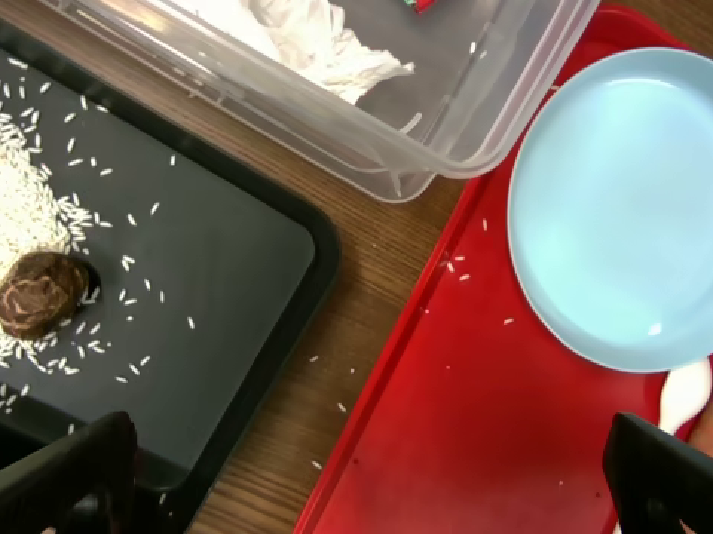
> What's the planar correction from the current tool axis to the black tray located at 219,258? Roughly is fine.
left: 8 centimeters, then down: 4 centimeters
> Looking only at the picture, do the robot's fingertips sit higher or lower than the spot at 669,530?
higher
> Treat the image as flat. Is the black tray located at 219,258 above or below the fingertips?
above
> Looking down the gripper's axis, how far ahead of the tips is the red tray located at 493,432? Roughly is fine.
15 centimeters
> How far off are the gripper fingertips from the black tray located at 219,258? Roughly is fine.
18 centimeters
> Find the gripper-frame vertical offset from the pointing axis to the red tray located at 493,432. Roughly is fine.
down: 14 centimeters
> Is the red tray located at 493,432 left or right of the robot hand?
right
